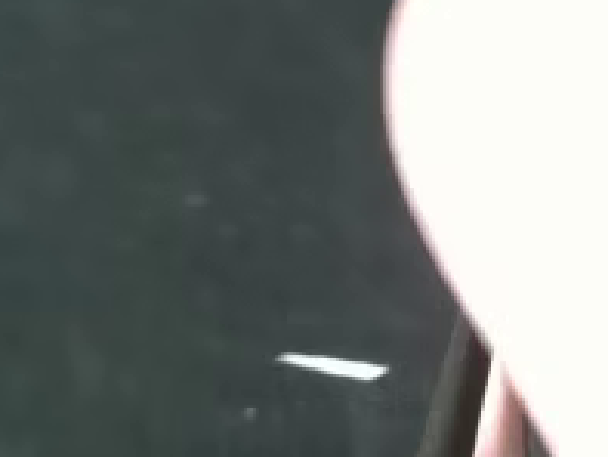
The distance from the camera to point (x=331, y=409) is 203 mm.
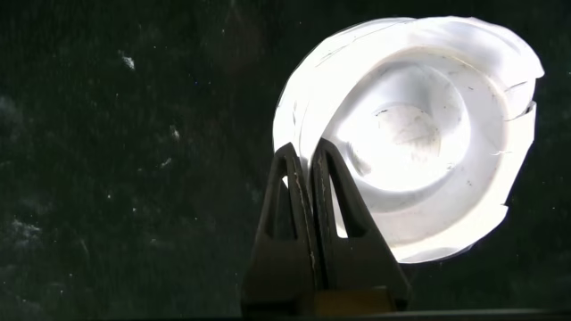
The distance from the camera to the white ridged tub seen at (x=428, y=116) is 129 mm.
